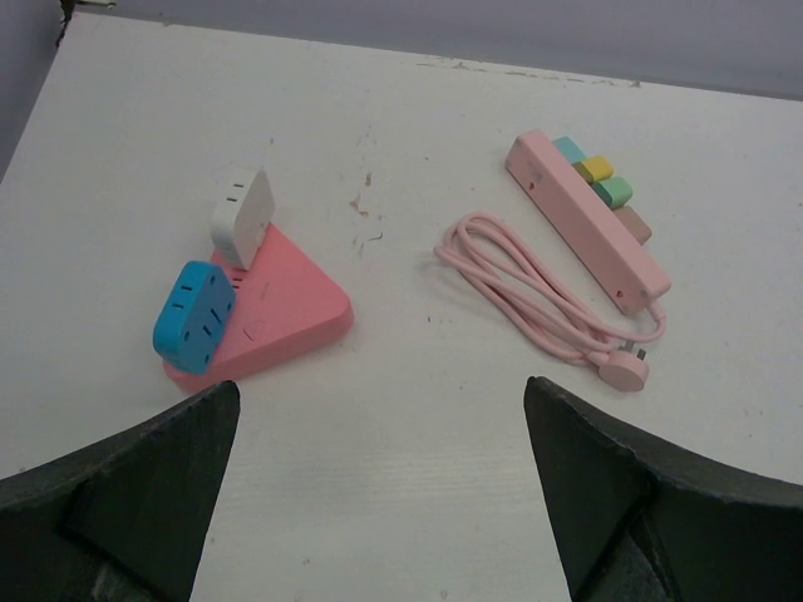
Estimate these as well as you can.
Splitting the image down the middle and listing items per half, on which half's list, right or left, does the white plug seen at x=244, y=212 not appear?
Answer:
right
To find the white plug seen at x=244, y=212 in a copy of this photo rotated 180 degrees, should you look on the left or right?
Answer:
right
